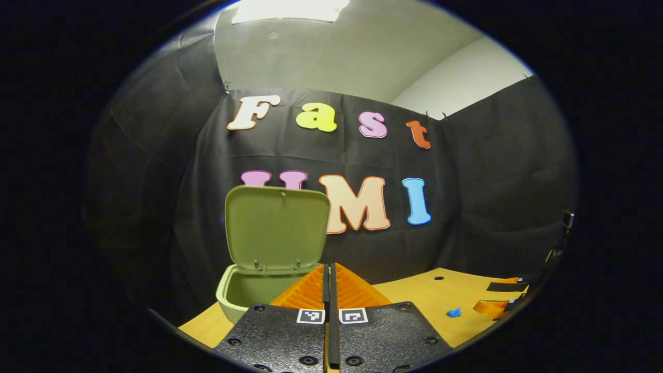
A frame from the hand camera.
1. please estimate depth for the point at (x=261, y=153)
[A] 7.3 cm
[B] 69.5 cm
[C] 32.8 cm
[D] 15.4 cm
[B]
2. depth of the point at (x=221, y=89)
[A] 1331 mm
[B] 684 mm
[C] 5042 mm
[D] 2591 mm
[B]
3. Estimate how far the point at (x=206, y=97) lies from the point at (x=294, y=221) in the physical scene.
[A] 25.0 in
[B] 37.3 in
[B]
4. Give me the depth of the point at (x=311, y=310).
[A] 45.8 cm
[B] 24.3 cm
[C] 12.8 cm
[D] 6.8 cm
[D]
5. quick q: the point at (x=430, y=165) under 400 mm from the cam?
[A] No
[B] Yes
[A]
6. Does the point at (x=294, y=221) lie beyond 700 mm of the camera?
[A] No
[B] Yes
[A]
